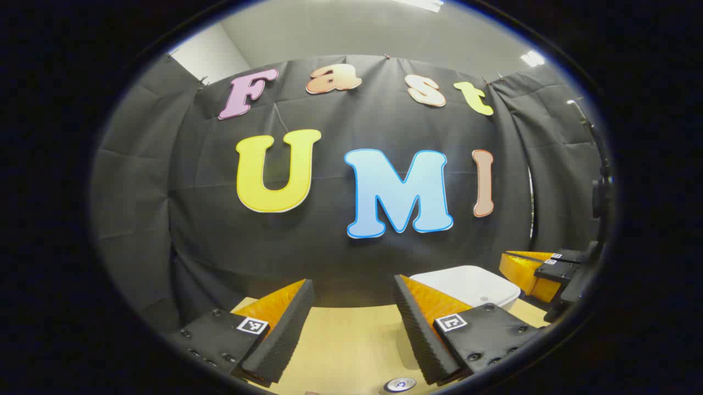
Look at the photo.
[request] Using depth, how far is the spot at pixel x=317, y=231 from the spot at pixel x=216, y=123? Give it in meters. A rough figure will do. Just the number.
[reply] 0.86
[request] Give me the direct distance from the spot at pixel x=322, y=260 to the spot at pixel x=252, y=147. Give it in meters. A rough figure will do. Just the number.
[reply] 0.58
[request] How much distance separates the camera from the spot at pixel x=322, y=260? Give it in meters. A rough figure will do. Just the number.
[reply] 0.57
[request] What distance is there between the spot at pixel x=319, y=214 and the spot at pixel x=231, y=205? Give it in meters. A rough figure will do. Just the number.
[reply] 0.38
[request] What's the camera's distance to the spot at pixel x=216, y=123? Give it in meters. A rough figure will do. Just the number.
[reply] 0.64
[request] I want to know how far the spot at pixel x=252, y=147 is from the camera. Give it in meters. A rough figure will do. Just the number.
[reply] 0.61
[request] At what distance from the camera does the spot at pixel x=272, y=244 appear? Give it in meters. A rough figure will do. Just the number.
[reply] 0.58
